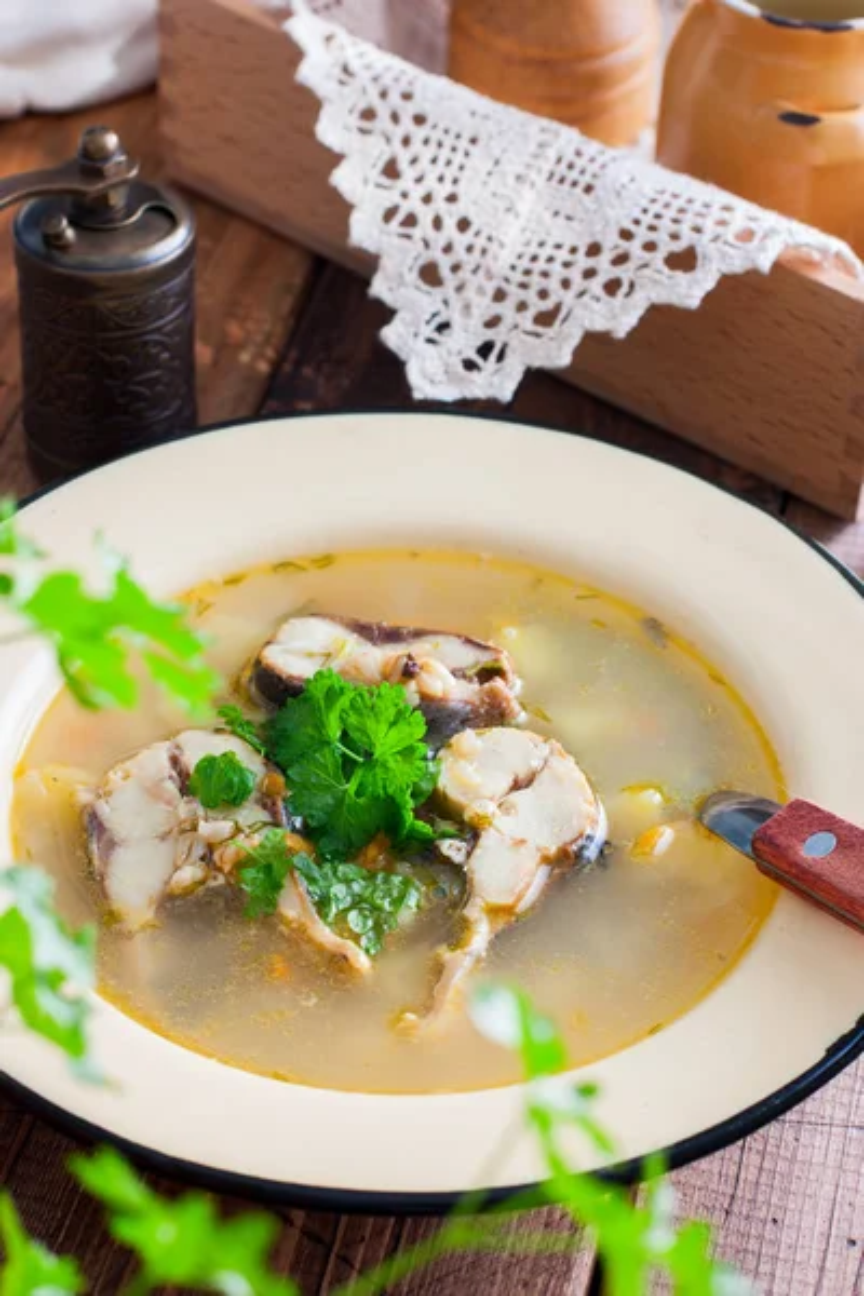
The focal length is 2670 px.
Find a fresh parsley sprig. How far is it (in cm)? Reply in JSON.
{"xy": [353, 763], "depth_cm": 59.7}
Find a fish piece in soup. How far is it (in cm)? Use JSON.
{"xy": [508, 834], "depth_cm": 59.3}
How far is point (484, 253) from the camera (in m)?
0.736
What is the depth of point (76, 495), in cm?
66.1
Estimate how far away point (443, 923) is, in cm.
58.1
